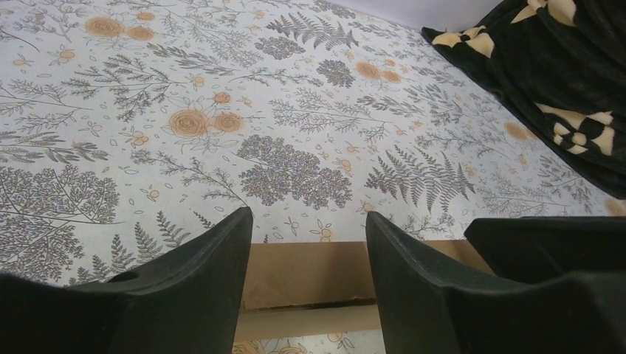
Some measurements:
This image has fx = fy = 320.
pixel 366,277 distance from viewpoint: 15.0 cm
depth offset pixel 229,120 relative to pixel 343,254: 20.3 cm
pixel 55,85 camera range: 32.0 cm
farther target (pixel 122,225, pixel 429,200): pixel 429,200
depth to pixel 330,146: 37.9 cm
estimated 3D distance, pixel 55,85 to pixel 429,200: 42.2 cm
